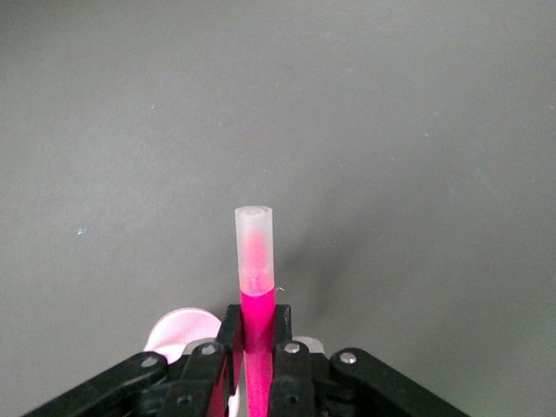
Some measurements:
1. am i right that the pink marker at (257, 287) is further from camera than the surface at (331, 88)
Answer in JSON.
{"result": false}
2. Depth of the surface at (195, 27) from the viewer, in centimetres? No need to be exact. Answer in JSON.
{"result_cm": 33}
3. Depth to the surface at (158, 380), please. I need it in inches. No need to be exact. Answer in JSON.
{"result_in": 4}
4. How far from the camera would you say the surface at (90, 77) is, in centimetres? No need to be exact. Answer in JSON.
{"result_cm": 32}
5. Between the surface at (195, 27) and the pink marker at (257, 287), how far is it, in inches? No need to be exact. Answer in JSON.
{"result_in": 12}
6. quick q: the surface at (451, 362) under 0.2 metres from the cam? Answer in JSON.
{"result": false}
